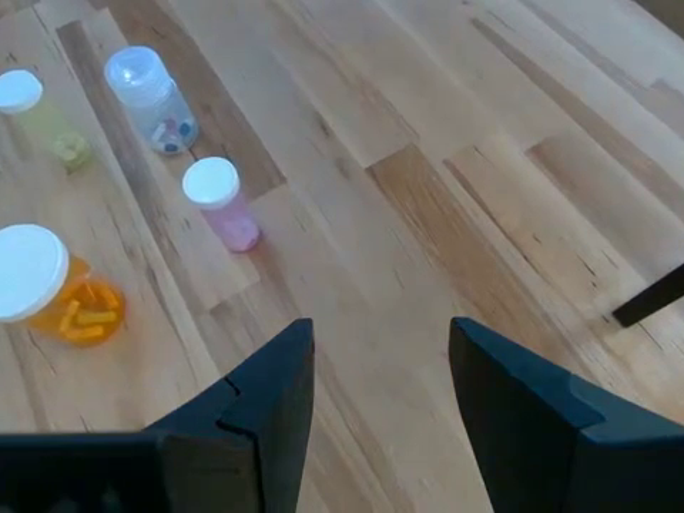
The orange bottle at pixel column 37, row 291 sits 16.9 cm from the gripper's fingertips.
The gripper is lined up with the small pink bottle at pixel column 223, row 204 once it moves 6.9 cm left and 0.3 cm up.
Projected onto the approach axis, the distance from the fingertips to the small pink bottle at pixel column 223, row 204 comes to 12.1 cm.
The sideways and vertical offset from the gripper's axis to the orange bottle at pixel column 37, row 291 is 14.4 cm left and 2.7 cm down.
